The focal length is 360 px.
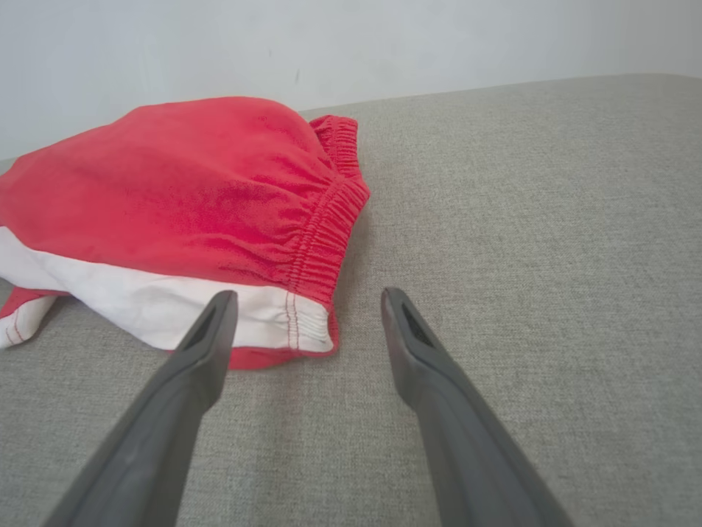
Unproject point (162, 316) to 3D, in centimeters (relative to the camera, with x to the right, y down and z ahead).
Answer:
(-8.1, 2.2, 14.8)

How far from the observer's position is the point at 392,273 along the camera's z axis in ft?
0.583

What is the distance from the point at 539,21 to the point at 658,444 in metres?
0.521

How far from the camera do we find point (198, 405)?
0.078 metres

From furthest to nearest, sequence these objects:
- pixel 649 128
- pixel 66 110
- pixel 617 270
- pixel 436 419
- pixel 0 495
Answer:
pixel 66 110, pixel 649 128, pixel 617 270, pixel 0 495, pixel 436 419

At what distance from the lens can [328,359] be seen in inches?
5.82

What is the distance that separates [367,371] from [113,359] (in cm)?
11.5

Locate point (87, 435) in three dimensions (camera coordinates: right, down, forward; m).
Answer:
(-0.106, 0.069, 0.131)

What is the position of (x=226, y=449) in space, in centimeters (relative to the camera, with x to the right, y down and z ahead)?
(-4.6, 6.9, 12.5)

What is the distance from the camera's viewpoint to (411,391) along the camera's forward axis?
0.086 meters

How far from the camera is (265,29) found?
0.499m

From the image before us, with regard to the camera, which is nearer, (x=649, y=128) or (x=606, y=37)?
(x=649, y=128)

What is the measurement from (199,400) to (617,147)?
0.937ft

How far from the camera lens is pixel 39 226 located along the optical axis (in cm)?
16.5

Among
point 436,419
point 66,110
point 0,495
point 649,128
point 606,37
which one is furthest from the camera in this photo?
point 66,110

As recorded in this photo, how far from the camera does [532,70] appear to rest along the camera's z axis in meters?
0.511

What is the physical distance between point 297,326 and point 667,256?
0.169m

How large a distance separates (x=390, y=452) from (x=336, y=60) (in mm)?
528

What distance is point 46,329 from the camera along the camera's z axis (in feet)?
0.554

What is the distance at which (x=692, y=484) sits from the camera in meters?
0.109

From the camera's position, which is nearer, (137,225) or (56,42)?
(137,225)

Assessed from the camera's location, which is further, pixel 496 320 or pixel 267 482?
pixel 496 320

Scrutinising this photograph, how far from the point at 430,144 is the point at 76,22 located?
1.837 ft
